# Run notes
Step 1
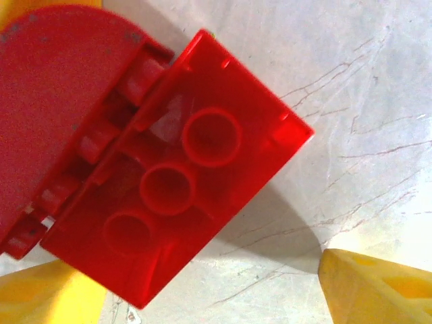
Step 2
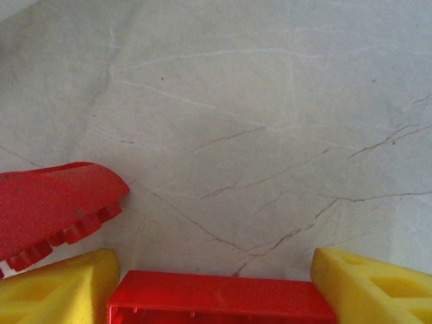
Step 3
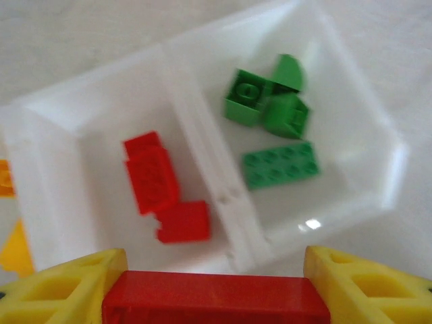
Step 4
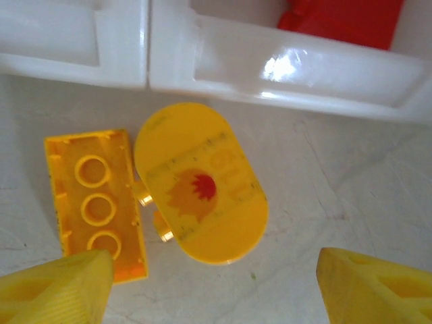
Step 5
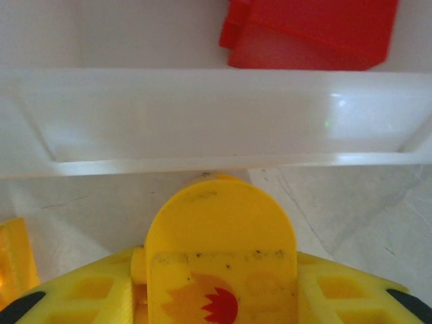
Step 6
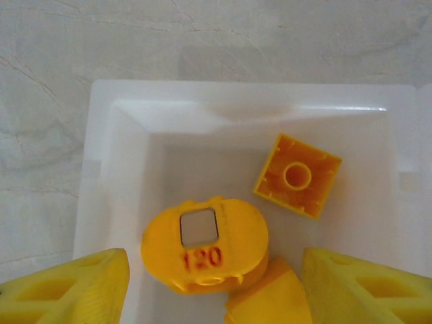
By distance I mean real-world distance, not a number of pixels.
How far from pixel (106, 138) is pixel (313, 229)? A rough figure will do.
Approx. 128 millimetres.

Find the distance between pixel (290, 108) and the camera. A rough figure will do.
Approx. 100 millimetres.

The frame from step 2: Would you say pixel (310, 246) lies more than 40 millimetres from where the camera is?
Yes.

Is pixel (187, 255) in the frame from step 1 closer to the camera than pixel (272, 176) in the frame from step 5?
Yes.

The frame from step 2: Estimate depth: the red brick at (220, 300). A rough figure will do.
Approx. 75 millimetres.

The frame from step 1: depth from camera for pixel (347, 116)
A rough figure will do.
Approx. 77 millimetres.

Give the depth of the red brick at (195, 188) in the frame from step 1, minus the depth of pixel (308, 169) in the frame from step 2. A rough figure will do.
-30 millimetres.

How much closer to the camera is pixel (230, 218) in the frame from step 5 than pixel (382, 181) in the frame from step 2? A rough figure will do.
24 millimetres.

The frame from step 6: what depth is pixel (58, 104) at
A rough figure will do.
Approx. 186 millimetres.

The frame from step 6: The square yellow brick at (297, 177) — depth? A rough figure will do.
Approx. 132 millimetres.

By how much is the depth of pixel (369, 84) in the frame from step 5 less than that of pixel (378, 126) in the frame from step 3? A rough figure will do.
122 millimetres.

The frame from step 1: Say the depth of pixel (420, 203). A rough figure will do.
Approx. 85 millimetres.

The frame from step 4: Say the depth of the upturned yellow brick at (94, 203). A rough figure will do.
Approx. 110 millimetres.

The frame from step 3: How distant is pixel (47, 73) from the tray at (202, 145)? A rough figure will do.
Approx. 220 millimetres.

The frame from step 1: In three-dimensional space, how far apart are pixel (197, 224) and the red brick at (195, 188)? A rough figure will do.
Approx. 10 millimetres.

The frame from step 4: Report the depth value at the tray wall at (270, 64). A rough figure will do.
Approx. 90 millimetres.

